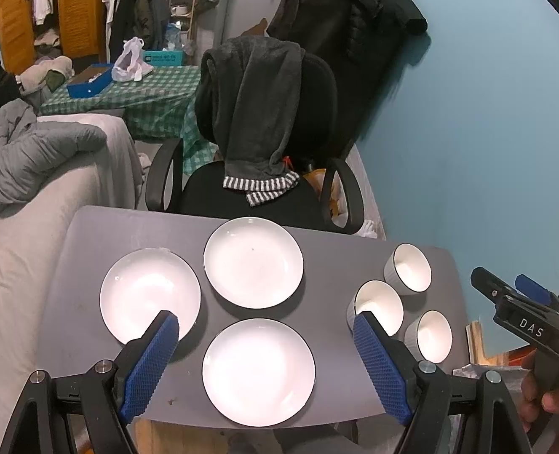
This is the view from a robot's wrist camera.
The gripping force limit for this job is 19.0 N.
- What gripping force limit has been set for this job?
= 19.0 N
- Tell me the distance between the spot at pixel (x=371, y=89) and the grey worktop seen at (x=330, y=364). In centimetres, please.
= 107.5
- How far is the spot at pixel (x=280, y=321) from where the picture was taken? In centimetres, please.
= 42.0
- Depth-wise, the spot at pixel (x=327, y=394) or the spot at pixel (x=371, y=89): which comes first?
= spot at pixel (x=327, y=394)
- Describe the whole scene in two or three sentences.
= A grey table holds several plain white plates and cups, with black gripper parts reaching in from the lower edge and the right side. Behind it is a black office chair with a dark garment over its back, next to another table with a green checked cloth. There is a blue wall on the right and a pale covered piece of furniture with grey fabric on the left.
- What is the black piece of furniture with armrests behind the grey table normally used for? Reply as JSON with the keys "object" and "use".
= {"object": "office chair", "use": "sitting on"}
